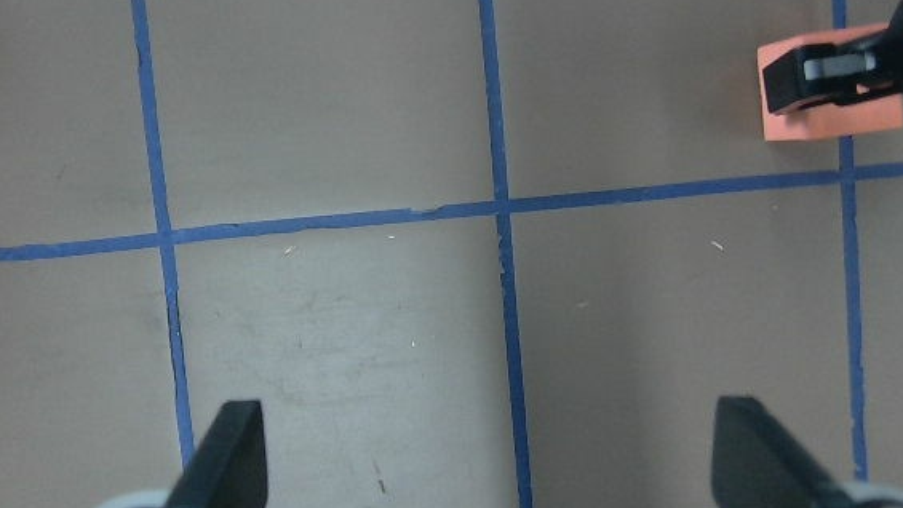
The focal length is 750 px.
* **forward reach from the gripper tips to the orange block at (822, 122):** 319 millimetres
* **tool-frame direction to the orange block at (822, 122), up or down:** up
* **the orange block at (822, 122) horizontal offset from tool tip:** right: 219 millimetres
